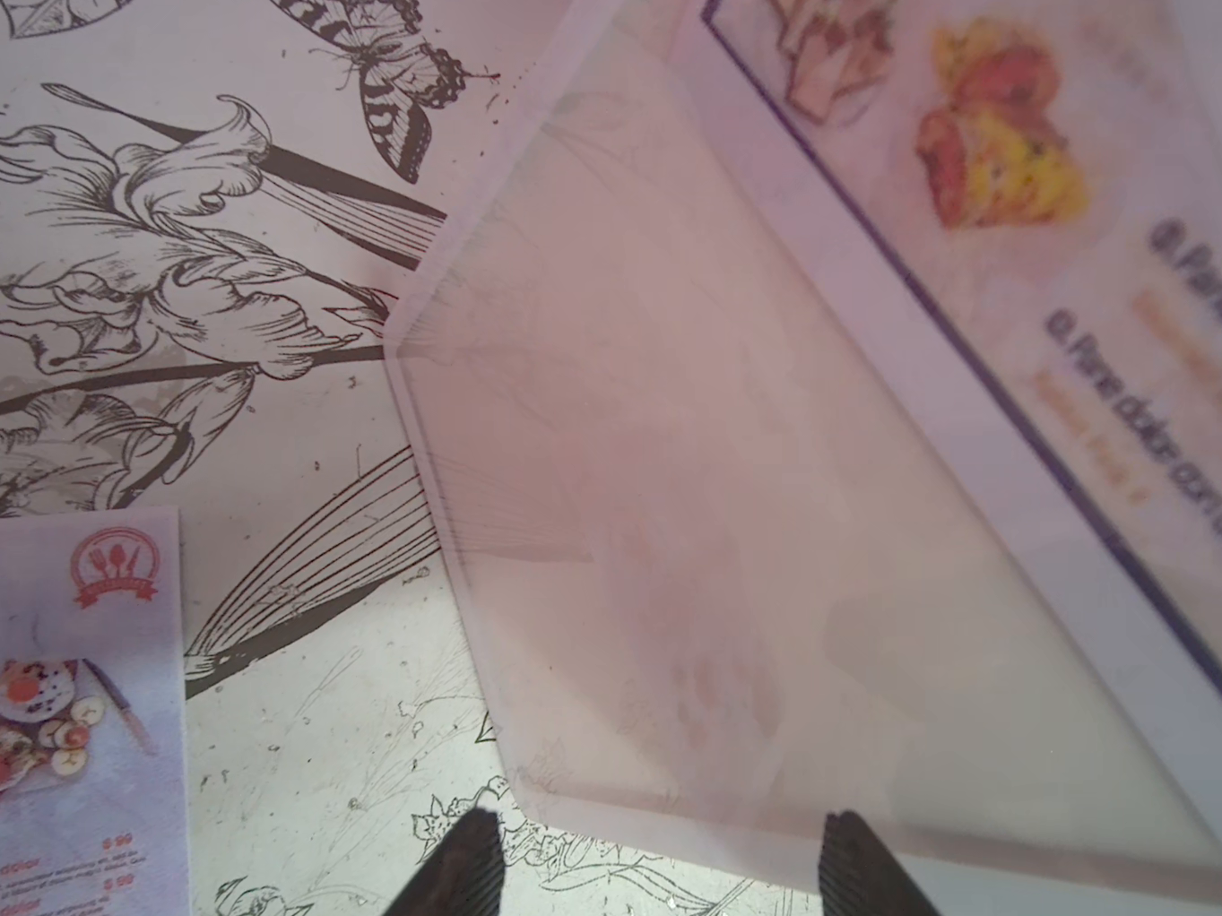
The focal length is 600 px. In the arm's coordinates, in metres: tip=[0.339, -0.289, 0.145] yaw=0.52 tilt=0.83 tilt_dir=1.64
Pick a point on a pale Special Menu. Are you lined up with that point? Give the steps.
Pale Special Menu: at (13, 721)
Where the gripper would land if lowered straight down: (519, 759)
Offset right in the image: about -0.133 m
Offset up in the image: about 0.014 m
Image right, in the arm's axes = (cos(yaw), sin(yaw)) = (cos(0.52), sin(0.52)) = (0.868, 0.497)
Image up, in the arm's axes = (-sin(yaw), cos(yaw)) = (-0.497, 0.868)
Move = offset right * image right + offset up * image up = -0.133 * (0.868, 0.497) + 0.014 * (-0.497, 0.868) = (-0.122, -0.054) m
Target = tip + move = (0.339, -0.289) + (-0.122, -0.054) = (0.217, -0.343) m
Length of the move = sqrt((-0.122)^2 + (-0.054)^2) = 0.133 m
Lined up (within 0.02 m)? 0.133 >= 0.02, so no
